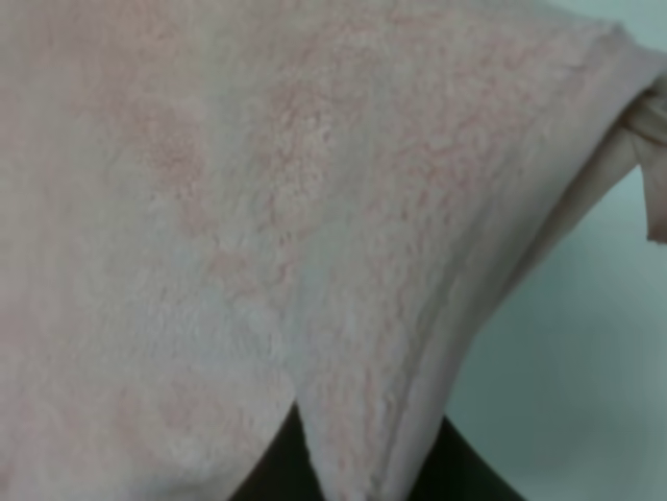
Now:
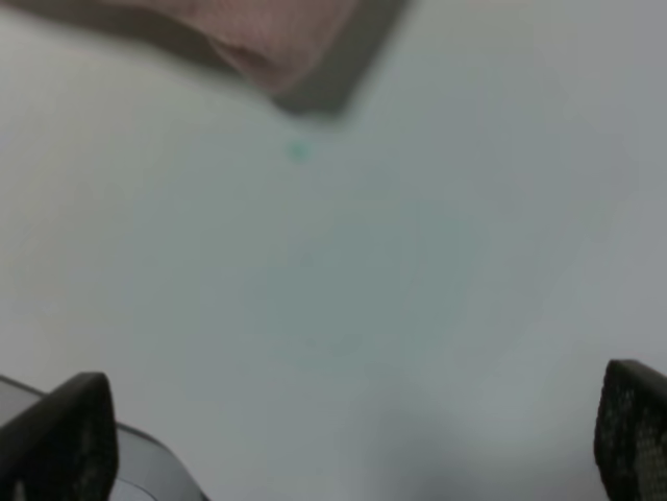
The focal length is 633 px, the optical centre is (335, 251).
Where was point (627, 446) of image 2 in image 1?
on the gripper
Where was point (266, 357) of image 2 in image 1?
out of view
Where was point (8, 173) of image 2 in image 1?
out of view
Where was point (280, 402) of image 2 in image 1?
out of view
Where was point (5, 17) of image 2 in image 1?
out of view
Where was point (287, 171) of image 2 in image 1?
out of view
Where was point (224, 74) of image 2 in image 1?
out of view
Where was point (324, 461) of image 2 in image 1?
out of view
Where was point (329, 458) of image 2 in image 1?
out of view
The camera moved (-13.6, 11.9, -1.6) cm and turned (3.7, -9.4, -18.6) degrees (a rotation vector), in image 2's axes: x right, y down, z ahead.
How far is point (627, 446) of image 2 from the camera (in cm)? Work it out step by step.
Same point in image 1: it moves with the camera, so can't triangulate
Depth by eye ≈ 10.2 cm
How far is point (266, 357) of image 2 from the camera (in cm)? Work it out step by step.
Same point in image 1: out of view, so can't triangulate
Depth by eye ≈ 30.6 cm
